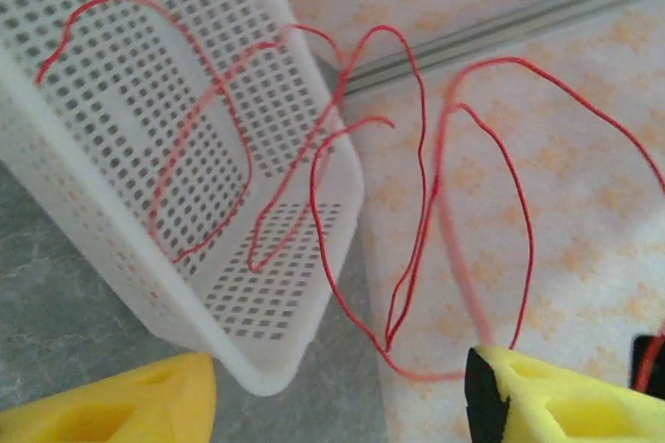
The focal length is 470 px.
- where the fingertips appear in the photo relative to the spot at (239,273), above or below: below
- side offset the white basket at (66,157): 119 mm left
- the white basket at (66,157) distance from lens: 199 mm
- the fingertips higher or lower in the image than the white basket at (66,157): lower
